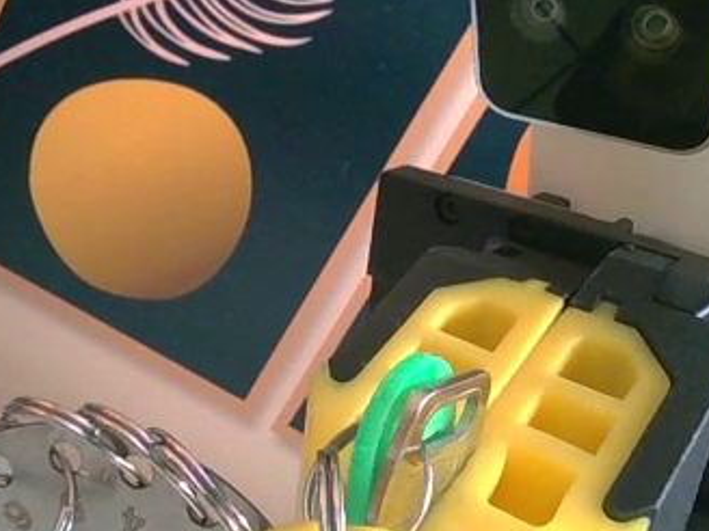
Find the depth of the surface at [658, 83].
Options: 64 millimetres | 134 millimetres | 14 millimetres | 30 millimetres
134 millimetres
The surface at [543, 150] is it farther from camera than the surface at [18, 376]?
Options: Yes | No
No
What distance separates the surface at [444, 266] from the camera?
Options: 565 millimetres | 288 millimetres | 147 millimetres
147 millimetres
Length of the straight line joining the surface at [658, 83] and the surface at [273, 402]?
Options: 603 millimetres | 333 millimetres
603 millimetres
